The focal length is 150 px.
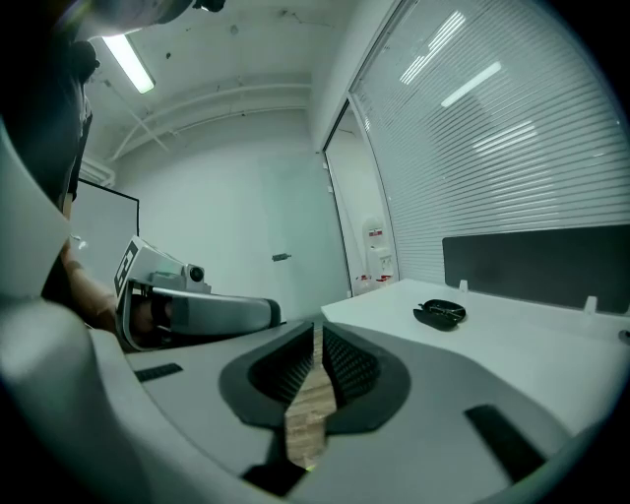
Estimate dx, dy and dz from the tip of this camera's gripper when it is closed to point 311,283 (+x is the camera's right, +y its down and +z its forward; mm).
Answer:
(-38, 293, 1579)

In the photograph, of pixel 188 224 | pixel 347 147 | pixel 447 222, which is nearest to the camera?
pixel 447 222

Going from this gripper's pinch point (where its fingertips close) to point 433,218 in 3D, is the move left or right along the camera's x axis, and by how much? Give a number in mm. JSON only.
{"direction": "right", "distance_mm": 586}

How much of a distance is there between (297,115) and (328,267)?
2263mm

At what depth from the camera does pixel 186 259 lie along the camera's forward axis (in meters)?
1.454

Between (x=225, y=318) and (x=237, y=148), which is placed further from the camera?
(x=237, y=148)

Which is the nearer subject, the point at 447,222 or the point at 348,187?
the point at 447,222

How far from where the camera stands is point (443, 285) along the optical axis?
1.936ft

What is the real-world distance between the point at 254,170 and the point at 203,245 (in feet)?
3.551

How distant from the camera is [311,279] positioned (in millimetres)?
1687

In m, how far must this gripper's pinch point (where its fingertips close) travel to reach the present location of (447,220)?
0.776

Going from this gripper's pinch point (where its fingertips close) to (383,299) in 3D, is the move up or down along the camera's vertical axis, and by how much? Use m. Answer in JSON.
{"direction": "down", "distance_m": 0.171}

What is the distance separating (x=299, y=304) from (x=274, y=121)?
8.234 feet

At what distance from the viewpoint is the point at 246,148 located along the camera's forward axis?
1.590 metres

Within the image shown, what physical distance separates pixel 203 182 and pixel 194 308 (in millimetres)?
2145

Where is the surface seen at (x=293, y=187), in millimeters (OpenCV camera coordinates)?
(-256, -777, 1667)

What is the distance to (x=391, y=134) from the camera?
0.697 metres

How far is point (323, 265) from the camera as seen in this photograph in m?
1.711

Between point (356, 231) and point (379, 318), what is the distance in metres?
1.604

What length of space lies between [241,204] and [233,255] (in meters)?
0.597

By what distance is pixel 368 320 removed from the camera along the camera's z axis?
524 mm

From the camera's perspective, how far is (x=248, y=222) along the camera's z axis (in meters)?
1.585

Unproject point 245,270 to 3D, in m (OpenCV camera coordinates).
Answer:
(-0.784, 0.194, 1.574)

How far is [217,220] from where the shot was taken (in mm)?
1524

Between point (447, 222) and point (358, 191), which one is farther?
point (358, 191)

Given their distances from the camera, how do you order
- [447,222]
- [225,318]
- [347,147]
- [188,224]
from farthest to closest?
[347,147] > [188,224] > [447,222] > [225,318]

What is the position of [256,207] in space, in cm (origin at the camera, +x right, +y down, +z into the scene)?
(-67.7, -52.6, 159.9)
